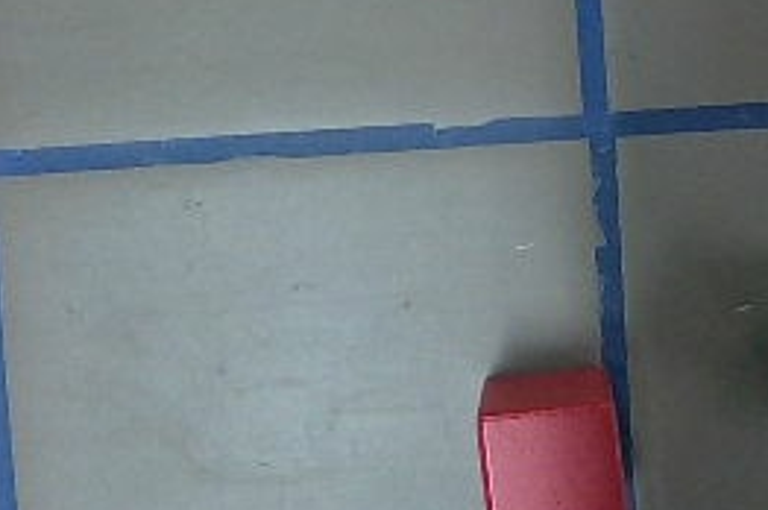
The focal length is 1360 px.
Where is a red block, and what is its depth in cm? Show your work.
Pixel: (546, 423)
Edges: (480, 465), (620, 450)
Apparent span = sqrt((620 - 480)^2 + (465 - 450)^2) = 141 px
Physical span ≈ 4.9 cm
Distance = focal length * physical span / apparent span = 1360 * 4.9 / 141 = 47.3 cm
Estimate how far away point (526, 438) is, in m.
0.47
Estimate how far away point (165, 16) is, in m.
0.51
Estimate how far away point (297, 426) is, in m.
0.53
